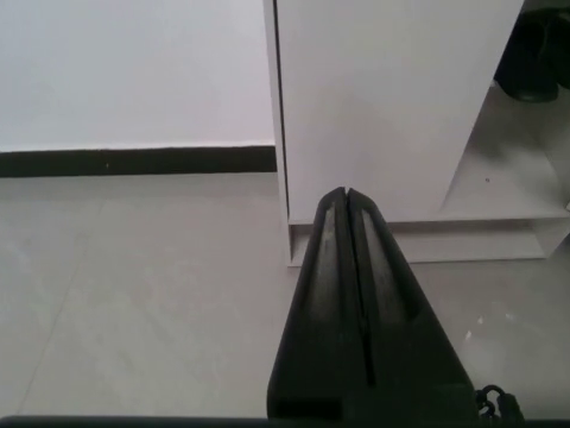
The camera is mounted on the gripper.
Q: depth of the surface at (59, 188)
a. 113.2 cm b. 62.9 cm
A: b
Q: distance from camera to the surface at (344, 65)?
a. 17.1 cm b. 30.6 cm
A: b
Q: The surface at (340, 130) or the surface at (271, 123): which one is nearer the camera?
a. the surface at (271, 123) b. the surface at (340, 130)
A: b
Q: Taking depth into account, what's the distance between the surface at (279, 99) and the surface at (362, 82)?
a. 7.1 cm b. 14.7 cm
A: a
